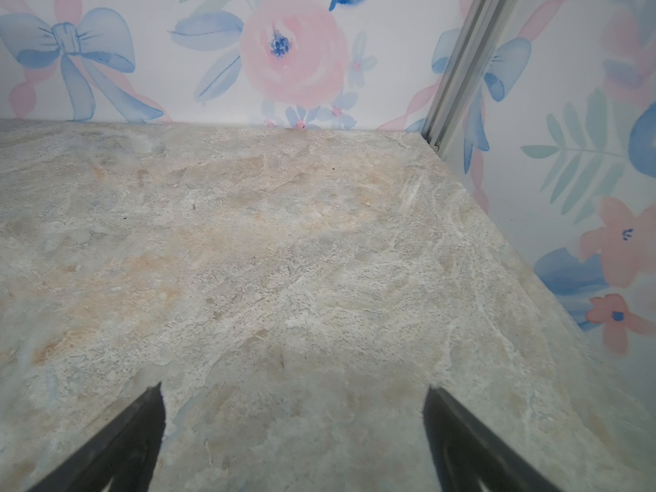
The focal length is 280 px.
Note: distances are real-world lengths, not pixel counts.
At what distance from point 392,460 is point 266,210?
20.5cm

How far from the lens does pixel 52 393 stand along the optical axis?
0.139 metres

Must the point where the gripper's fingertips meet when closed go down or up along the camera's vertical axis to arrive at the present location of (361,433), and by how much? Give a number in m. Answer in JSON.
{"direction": "down", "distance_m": 0.050}

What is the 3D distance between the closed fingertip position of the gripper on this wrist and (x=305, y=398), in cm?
8.1

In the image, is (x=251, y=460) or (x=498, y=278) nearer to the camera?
(x=251, y=460)

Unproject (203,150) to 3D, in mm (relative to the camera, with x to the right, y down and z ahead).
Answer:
(-151, -107, 316)

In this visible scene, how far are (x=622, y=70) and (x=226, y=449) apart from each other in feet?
1.339

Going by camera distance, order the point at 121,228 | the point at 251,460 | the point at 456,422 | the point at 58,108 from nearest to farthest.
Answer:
the point at 456,422, the point at 251,460, the point at 121,228, the point at 58,108

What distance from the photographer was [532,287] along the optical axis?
0.860ft

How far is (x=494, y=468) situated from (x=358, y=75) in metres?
0.428

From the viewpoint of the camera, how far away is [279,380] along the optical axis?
0.169 m

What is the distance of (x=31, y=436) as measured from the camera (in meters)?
0.125

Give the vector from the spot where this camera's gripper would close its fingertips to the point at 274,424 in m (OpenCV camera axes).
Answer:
(-0.019, 0.044, 0.060)

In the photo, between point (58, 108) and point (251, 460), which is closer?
point (251, 460)

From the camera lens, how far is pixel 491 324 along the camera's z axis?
22.8 centimetres

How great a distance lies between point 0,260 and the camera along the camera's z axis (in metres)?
0.182

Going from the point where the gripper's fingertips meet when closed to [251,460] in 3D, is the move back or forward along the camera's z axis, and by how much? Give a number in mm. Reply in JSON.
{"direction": "forward", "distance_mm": 48}

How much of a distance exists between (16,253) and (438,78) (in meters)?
0.525

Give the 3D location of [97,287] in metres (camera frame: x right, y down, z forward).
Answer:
(-0.170, 0.029, 0.184)

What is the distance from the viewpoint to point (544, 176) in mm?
330

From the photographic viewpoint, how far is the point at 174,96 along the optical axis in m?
0.358

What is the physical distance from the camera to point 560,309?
0.824 ft

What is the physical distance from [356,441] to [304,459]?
3.1 centimetres

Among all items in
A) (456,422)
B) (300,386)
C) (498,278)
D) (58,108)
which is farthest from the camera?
(58,108)

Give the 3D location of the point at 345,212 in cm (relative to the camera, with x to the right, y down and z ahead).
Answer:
(1.5, -3.2, 28.6)

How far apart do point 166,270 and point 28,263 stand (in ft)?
0.339

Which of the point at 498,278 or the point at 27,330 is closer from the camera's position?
the point at 27,330
